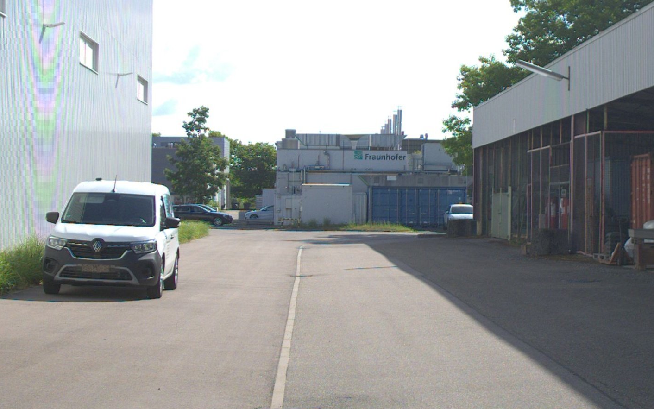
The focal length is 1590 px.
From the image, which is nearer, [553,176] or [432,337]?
[432,337]

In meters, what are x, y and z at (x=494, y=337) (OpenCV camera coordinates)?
(1.89, 1.49, 17.85)

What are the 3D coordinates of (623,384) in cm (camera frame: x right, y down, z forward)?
(246, 148, 1316)

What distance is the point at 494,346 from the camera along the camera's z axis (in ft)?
54.8

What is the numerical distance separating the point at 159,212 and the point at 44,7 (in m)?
15.0

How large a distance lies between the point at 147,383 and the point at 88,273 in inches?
408

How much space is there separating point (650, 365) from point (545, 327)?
4.59 meters

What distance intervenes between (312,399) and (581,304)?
35.7ft

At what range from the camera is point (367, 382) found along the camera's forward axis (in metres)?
14.0

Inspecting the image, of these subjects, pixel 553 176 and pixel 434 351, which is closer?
pixel 434 351

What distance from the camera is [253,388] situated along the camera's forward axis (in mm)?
13443

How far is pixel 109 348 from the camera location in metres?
16.4

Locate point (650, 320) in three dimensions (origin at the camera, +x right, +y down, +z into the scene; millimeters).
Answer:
(4090, 1449, 20046)

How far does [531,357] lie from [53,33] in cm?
2795

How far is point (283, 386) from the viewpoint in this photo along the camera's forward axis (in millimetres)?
13812

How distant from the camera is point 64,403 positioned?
39.9 feet

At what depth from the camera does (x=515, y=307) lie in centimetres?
2267

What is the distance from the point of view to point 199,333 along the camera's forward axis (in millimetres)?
18603

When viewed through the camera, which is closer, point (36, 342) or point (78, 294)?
point (36, 342)

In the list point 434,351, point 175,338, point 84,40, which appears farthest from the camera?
point 84,40

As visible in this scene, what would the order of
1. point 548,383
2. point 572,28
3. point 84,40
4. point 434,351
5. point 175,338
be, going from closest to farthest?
point 548,383 → point 434,351 → point 175,338 → point 84,40 → point 572,28

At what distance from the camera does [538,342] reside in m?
17.1

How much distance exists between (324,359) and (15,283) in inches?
332
